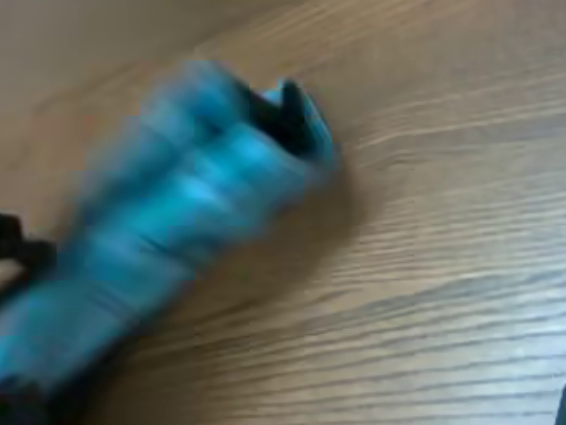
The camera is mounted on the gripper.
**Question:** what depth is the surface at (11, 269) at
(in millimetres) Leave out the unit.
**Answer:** 263

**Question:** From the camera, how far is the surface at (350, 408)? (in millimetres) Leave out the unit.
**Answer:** 352

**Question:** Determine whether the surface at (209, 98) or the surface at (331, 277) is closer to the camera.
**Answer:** surface at (209, 98)

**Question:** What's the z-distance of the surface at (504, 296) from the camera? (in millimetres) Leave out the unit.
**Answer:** 317

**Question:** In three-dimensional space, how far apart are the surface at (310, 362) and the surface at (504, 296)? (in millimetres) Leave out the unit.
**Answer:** 134

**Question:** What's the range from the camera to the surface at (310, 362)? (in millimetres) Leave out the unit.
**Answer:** 376

